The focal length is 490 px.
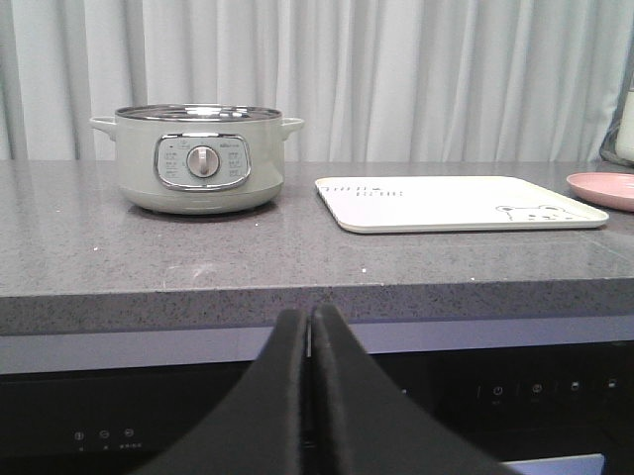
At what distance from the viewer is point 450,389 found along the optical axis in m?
0.548

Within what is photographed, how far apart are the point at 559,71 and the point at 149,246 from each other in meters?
0.998

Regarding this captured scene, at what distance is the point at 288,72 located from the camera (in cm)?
102.5

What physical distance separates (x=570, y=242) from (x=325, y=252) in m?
0.309

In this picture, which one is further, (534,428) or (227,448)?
(534,428)

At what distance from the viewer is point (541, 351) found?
1.794 feet

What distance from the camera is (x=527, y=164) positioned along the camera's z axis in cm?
111.7

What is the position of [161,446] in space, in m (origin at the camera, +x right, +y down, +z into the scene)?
(-0.153, 0.245, 0.523)

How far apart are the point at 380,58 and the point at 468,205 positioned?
0.447 metres

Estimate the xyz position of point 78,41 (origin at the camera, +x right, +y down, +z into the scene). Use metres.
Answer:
(-0.459, -0.356, 0.996)

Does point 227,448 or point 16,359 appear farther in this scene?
point 16,359

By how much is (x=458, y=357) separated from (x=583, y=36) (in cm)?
88.9

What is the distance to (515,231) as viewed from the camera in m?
0.649

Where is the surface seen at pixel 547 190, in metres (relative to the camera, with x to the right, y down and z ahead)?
(0.426, -0.046, 0.870)

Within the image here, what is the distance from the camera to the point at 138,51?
1012 mm

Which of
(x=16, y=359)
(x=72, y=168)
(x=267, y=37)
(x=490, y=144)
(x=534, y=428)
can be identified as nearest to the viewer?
(x=16, y=359)

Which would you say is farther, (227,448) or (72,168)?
(72,168)

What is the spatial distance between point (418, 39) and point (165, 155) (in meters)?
0.657

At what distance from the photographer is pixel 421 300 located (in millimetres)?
495

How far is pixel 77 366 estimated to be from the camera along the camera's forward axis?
48.0 cm

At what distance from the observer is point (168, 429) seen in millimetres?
516

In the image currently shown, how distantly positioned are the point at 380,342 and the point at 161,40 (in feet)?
2.541

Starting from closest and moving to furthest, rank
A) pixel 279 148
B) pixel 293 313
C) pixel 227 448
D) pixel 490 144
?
pixel 227 448, pixel 293 313, pixel 279 148, pixel 490 144
